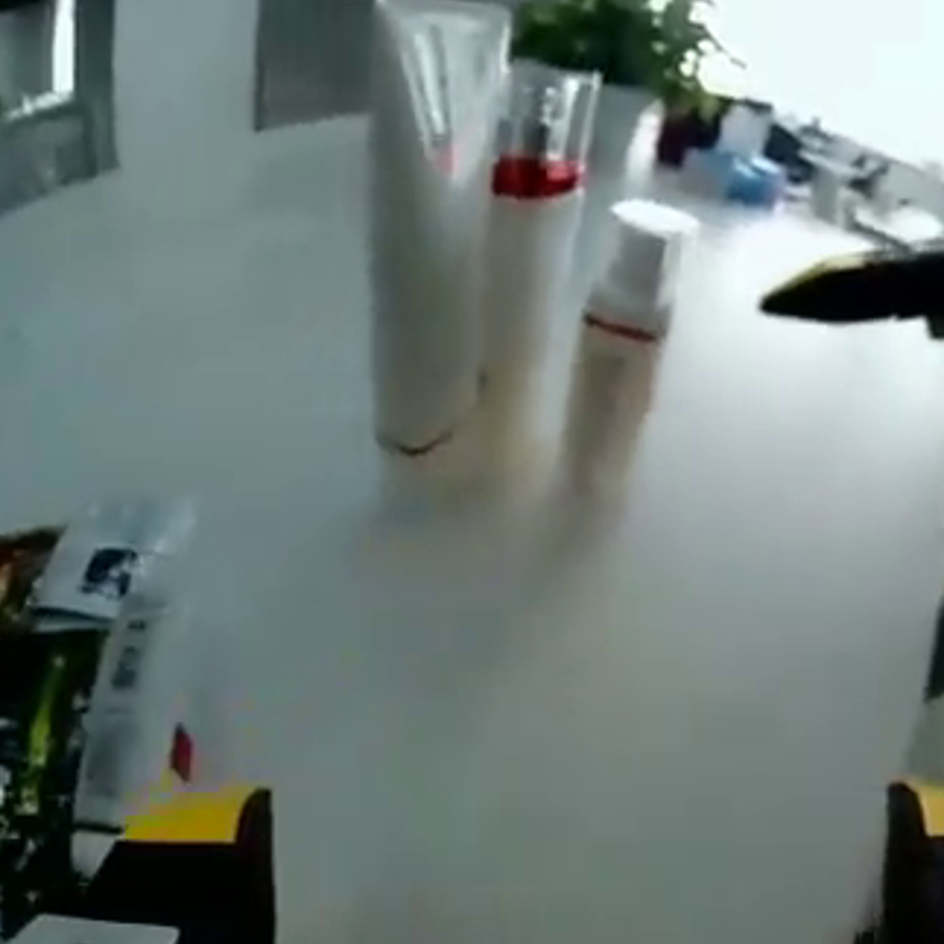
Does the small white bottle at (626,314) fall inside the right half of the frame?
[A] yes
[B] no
[A] yes
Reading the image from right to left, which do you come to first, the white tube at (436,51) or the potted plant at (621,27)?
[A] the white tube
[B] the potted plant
[B] the potted plant
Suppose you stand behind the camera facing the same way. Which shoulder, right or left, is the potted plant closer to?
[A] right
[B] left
[A] right
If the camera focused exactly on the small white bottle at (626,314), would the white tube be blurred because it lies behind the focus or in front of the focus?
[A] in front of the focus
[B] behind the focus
[A] in front of the focus
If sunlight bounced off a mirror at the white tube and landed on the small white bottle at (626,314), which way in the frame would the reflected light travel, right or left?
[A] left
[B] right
[B] right
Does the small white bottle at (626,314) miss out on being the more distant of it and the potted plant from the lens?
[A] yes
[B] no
[A] yes
